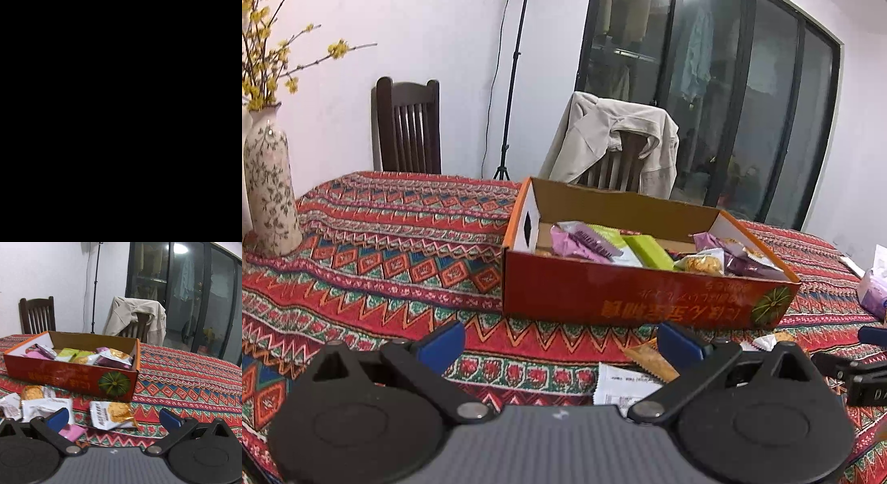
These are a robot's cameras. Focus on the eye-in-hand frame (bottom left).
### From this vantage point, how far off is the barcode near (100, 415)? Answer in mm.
212 mm

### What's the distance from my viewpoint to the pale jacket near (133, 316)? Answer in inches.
47.5 in

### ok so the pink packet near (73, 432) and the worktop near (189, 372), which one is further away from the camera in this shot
The worktop

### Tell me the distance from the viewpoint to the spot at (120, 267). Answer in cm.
154.3 cm

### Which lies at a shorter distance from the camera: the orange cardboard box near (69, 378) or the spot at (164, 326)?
The orange cardboard box near (69, 378)

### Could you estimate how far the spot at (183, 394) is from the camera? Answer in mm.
305 mm

